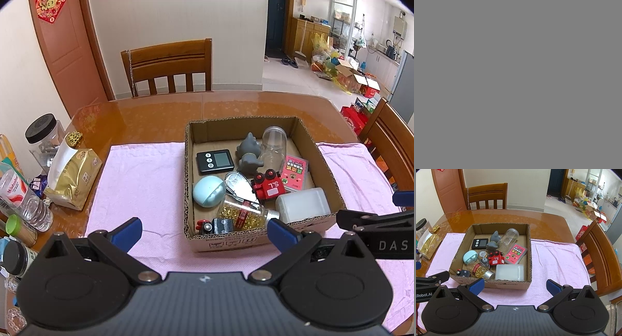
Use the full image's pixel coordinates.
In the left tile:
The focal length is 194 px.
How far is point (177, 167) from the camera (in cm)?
40.6
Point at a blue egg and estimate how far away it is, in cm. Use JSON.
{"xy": [209, 190], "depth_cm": 32.1}
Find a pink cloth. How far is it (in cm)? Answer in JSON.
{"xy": [145, 178], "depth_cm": 39.2}
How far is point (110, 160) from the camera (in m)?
0.429
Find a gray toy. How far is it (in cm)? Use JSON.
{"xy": [249, 152], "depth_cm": 35.4}
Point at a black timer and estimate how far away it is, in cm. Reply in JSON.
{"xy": [214, 160], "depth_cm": 38.4}
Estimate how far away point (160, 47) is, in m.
0.671
